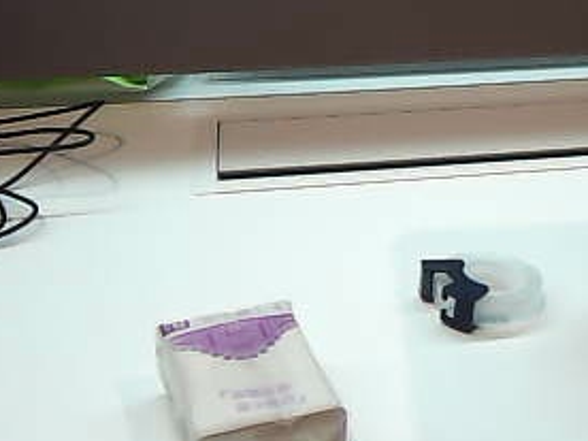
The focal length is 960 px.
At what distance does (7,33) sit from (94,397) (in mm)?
355

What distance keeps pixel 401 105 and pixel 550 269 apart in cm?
23.3

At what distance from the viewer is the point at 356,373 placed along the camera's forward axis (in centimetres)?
39.7

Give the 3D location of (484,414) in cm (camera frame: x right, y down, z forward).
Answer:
(7.3, 7.5, 36.8)

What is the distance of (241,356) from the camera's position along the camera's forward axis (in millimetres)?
361

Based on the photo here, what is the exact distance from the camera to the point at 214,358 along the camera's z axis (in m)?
0.36

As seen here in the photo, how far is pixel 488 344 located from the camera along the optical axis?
1.339 feet

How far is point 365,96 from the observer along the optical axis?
683 mm

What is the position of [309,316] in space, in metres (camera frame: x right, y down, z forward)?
(0.007, 0.043, 0.438)

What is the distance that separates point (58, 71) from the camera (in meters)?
0.69

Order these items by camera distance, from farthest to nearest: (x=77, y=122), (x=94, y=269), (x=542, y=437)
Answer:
(x=77, y=122) → (x=94, y=269) → (x=542, y=437)

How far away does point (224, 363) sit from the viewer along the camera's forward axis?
1.177 feet

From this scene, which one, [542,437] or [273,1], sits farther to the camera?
[273,1]

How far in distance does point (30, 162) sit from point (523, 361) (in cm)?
34.1

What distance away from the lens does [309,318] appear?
438mm

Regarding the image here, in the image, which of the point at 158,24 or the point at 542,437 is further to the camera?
the point at 158,24

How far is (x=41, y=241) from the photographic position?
0.52m

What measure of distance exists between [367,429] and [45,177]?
0.30 metres

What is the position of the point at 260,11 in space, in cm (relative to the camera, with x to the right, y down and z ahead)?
(-2.1, -14.2, 67.0)

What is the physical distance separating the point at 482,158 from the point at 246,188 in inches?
5.66

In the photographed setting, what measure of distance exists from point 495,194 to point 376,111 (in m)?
0.15

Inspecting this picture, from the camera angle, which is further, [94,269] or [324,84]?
[324,84]

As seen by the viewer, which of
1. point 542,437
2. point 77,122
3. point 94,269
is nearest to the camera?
point 542,437
